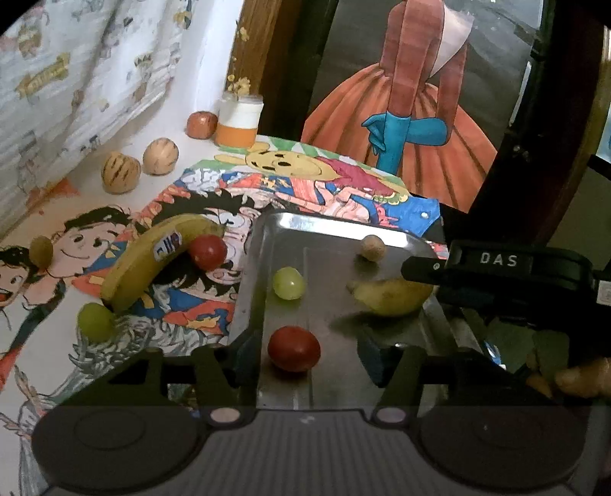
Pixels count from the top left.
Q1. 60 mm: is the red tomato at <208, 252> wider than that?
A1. Nope

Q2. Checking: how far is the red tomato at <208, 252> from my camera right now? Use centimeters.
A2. ~21.3 cm

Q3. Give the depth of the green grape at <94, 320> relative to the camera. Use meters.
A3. ~0.134 m

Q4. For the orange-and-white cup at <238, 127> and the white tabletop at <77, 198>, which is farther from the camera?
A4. The orange-and-white cup

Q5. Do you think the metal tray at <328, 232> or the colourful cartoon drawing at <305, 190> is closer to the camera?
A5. The metal tray

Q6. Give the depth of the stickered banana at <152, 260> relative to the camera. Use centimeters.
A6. ~18.4 cm

